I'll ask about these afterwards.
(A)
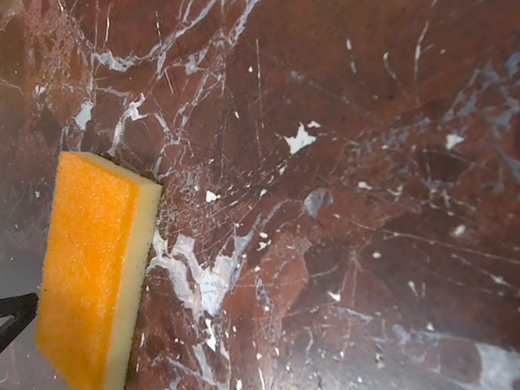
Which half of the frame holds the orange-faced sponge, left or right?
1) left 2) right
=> 1
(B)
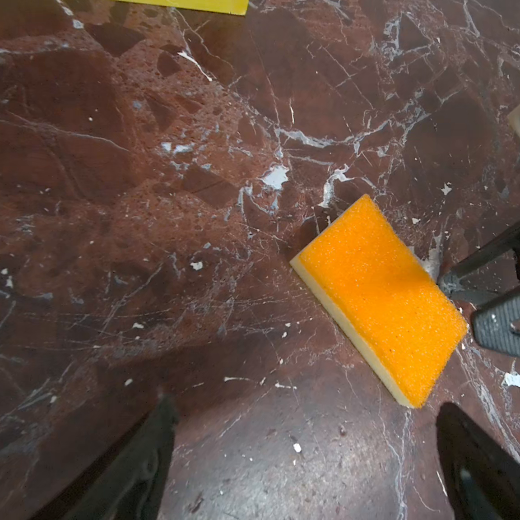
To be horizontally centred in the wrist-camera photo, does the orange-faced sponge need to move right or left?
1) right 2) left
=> 2
